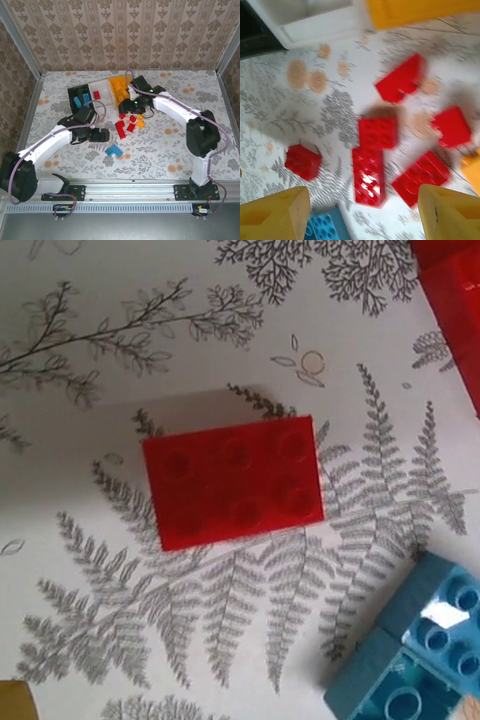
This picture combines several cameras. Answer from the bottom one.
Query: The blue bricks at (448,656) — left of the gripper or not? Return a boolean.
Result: false
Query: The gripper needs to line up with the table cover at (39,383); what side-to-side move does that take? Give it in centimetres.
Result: 6.8 to the left
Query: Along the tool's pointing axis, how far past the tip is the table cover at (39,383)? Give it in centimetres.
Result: 8.0
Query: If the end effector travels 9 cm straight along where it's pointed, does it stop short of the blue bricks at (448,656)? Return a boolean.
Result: false
